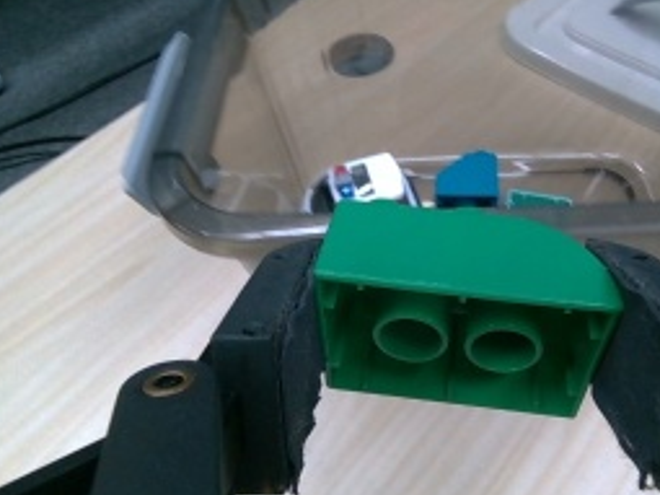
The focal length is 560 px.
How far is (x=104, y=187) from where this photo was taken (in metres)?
0.370

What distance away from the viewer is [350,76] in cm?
39.7

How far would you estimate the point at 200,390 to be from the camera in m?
0.069

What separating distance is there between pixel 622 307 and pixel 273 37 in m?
0.228

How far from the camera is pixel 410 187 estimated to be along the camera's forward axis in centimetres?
29.6

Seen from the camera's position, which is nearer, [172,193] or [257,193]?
[172,193]

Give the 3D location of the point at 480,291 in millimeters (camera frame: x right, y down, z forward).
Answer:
(23, 7, 84)

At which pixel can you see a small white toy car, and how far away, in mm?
(371, 180), 281 mm

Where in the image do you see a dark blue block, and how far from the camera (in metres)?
[467, 180], 0.280 metres

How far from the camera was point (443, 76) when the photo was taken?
0.381 m

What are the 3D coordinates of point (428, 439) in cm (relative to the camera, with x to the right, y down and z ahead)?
(4.4, 8.6, 24.6)

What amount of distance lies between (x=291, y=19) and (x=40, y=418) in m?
0.224

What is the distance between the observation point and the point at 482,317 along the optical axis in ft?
0.294

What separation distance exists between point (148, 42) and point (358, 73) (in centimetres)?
134.7

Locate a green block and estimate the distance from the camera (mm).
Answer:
(467, 309), 93 mm

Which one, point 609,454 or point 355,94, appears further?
point 355,94

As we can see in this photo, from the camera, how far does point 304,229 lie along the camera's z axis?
0.160 m

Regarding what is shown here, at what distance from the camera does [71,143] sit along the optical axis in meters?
1.378

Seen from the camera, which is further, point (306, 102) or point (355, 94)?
point (355, 94)

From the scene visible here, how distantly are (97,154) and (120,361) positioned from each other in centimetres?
15.7
